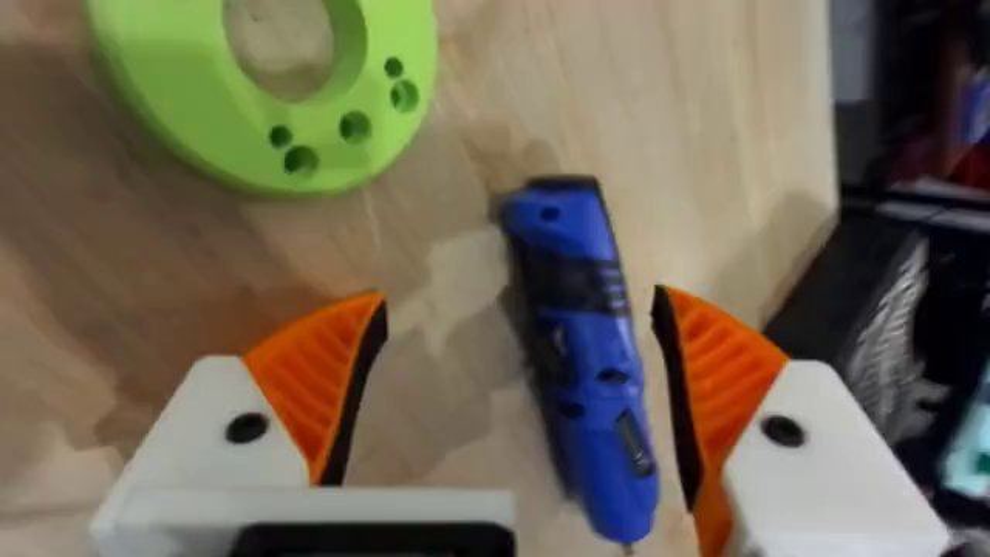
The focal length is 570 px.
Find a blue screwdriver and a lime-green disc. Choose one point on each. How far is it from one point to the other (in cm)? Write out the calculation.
Blue screwdriver: at (580, 356), depth ≈ 24.0 cm
Lime-green disc: at (260, 98), depth ≈ 14.4 cm
Gap across the image ≈ 12.4 cm
Depth gap = 24.0 - 14.4 = 9.6 cm
Distance = √(gap across the image² + depth gap²) = √(12.4² + 9.6²) = 15.7 cm
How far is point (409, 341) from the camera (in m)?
0.219
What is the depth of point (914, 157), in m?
2.686
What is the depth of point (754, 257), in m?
0.397
